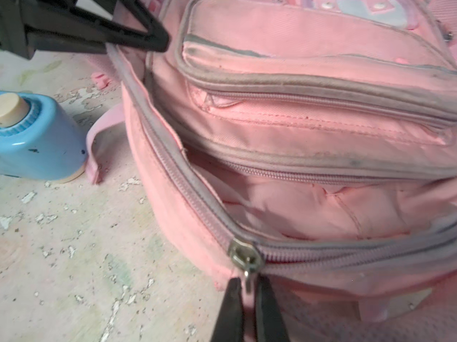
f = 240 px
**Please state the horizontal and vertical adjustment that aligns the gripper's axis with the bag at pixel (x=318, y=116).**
Move 48 mm right and 36 mm up to align with the bag.

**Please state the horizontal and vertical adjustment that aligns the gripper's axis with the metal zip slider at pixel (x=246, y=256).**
Move 1 mm right and 17 mm up to align with the metal zip slider at pixel (x=246, y=256).

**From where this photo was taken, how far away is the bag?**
That's 156 mm.

